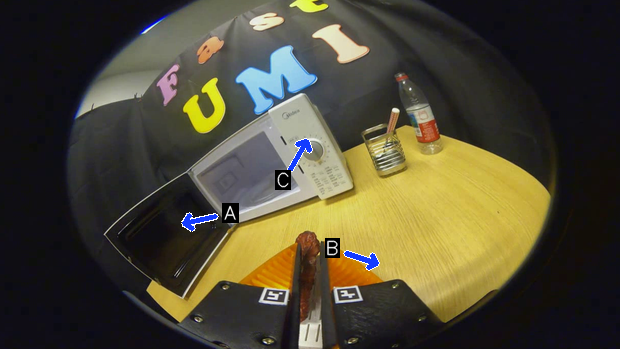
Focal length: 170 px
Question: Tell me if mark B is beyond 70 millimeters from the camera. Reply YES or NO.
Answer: YES

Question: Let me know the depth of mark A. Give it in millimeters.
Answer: approximately 305 millimeters

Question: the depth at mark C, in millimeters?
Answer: approximately 290 millimeters

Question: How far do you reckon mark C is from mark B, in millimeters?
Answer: approximately 243 millimeters

